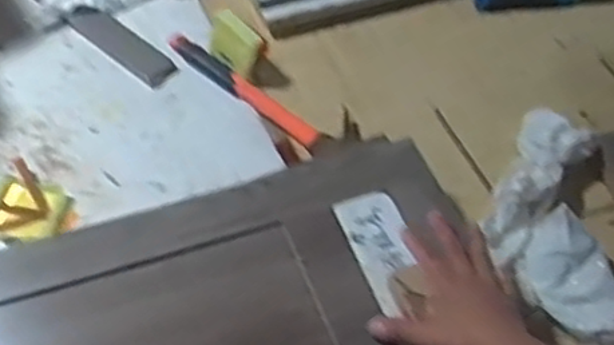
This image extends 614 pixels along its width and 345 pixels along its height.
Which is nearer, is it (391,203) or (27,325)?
(27,325)

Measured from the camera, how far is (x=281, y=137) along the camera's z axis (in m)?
0.883

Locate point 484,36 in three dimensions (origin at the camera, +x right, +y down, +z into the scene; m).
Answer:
(0.214, -0.164, 0.986)

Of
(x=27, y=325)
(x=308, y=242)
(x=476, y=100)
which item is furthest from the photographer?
(x=476, y=100)

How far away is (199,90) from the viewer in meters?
0.914

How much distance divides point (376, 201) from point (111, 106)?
13.21 inches

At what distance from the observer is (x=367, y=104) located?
0.914m

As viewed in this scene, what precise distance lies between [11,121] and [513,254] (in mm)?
546

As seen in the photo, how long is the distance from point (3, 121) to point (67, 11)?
0.159m

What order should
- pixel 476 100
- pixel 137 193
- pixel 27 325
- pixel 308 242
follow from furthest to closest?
pixel 476 100
pixel 137 193
pixel 308 242
pixel 27 325

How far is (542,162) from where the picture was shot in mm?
842

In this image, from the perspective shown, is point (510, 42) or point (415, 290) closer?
point (415, 290)

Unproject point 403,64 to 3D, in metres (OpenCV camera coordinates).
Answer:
(0.109, -0.122, 0.924)

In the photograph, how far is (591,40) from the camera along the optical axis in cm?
101.1

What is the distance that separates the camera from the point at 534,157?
852 millimetres

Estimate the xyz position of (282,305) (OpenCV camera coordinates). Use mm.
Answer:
(-21, 114, 685)

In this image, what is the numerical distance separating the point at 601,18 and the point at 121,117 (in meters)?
0.611

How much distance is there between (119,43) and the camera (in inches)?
36.84

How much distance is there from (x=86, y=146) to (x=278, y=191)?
0.232 metres

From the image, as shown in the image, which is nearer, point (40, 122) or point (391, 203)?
point (391, 203)

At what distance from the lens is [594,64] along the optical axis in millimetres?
991

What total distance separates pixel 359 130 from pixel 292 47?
0.130m

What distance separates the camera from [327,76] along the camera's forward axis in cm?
93.2
